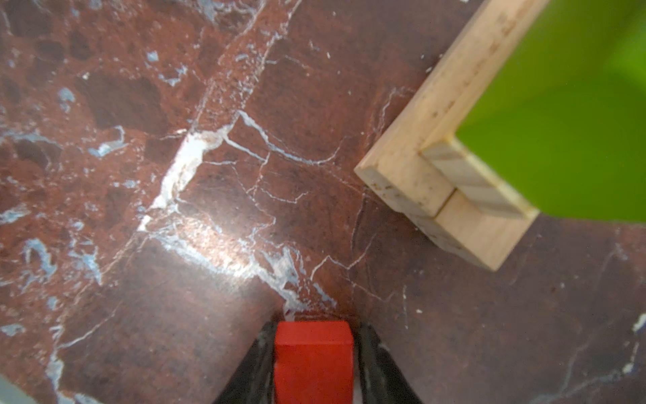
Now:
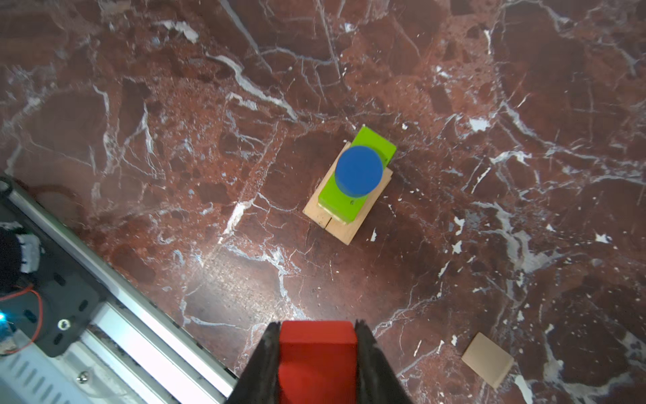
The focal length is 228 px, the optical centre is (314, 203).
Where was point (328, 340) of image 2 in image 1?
moved
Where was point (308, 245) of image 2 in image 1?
[357, 248]
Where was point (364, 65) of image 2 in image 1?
out of view
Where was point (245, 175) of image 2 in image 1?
[209, 63]
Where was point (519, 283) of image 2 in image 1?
out of view
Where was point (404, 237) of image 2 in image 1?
[575, 244]
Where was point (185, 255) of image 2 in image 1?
[56, 252]
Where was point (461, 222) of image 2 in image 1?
out of view
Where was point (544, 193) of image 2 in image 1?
out of view
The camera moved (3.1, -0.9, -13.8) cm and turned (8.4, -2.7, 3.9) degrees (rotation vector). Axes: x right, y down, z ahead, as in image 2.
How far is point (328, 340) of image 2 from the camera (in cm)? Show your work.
Same point in image 1: it moved, so can't triangulate
Depth ≈ 8.4 cm
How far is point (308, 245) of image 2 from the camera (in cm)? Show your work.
Same point in image 1: (357, 248)
Lens distortion: small
With the camera's turn undone = (357, 248) rotated by (-8.4, 2.7, -3.9) degrees = (375, 281)
Shift in x = 375 - 308 = 67 px
Pixels from centre = 375 - 314 = 61 px
Depth = (focal length · move right - pixels from centre · move ahead) / shift = (228 · 3.1 - 61 · (-13.8)) / 67 = (706.8 - (-841.8)) / 67 = 1548.6 / 67 = 23.1 cm
